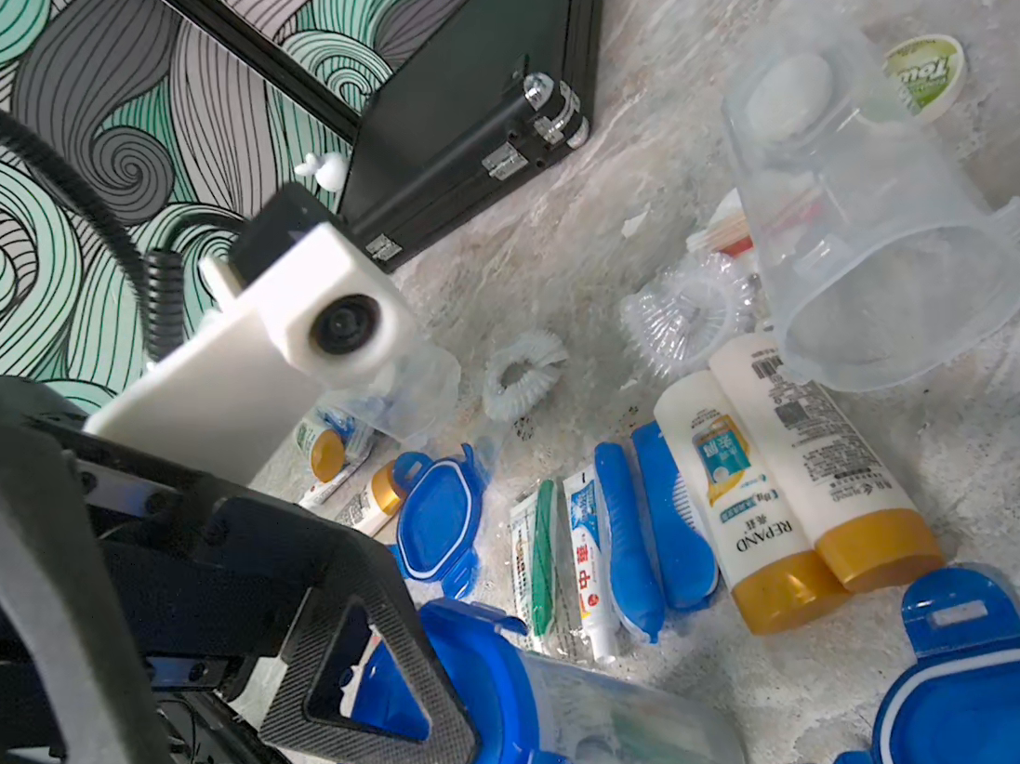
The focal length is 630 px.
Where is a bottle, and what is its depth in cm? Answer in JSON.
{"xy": [866, 526], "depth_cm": 23.4}
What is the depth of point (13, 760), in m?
0.099
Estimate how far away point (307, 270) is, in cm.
15.1
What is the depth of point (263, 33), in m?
0.810
